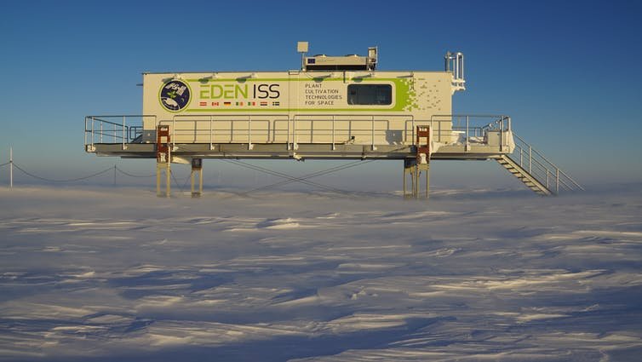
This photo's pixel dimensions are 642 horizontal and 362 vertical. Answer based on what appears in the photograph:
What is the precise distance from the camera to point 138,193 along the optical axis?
23312 millimetres

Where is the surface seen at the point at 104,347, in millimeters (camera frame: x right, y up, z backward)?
(-1556, -1199, -3818)

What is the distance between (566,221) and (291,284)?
8.08m

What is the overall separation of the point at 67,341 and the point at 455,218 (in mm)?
10125

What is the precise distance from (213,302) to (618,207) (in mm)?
13554

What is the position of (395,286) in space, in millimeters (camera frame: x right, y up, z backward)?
(809, -1147, -5773)

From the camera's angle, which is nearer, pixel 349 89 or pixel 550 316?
pixel 550 316

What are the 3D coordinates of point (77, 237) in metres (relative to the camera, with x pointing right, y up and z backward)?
(-4.32, -1.00, -9.41)

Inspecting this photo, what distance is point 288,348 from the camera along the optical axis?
153 inches

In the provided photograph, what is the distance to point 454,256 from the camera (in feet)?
24.9

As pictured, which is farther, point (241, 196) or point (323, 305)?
point (241, 196)

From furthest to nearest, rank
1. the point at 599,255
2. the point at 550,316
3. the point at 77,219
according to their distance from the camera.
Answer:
the point at 77,219 > the point at 599,255 > the point at 550,316

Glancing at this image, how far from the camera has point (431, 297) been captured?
535cm

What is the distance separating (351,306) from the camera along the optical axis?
5.04 metres

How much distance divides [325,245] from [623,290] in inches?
172

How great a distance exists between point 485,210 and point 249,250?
8.73 metres

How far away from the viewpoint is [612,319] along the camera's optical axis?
179 inches

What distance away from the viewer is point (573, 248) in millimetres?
8109

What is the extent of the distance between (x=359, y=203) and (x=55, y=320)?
14724 millimetres

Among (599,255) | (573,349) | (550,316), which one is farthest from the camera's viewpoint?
(599,255)

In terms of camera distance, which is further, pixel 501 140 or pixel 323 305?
pixel 501 140

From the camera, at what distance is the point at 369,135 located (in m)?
18.9

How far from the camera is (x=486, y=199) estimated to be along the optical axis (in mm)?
20688
